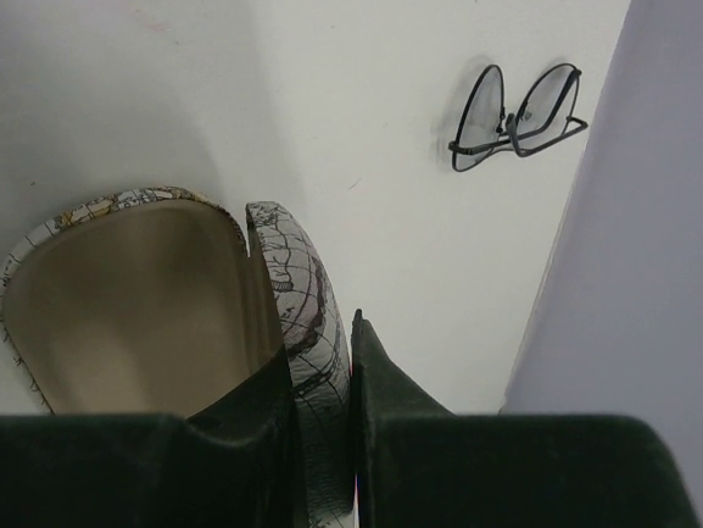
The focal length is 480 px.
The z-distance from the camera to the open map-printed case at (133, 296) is 124 millimeters.
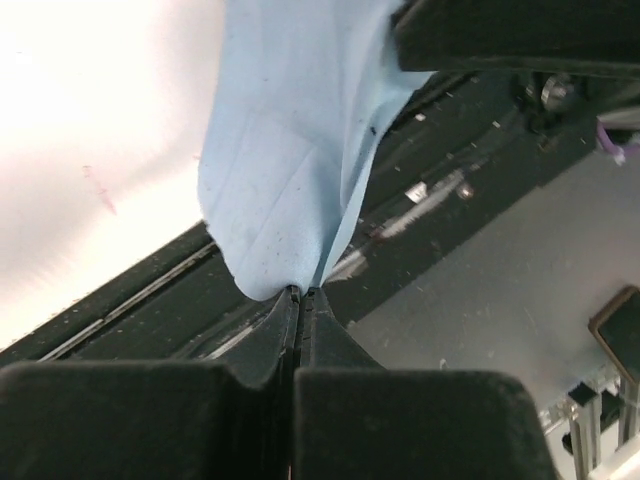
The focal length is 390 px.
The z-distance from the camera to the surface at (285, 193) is 141 millimeters.
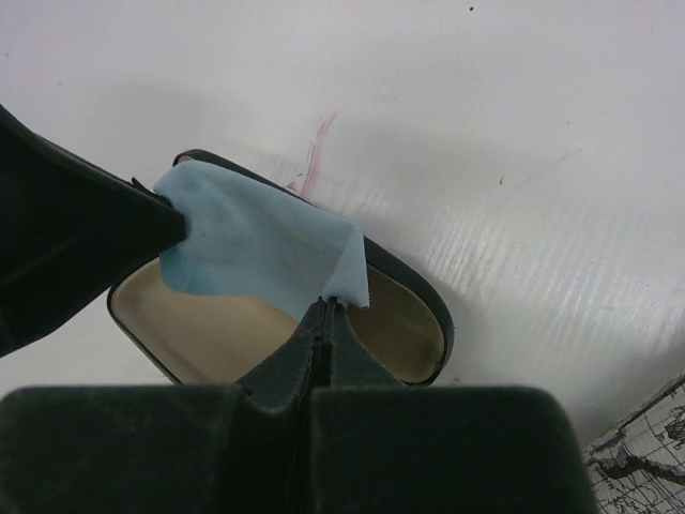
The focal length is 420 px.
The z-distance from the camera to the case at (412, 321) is 153 millimeters.
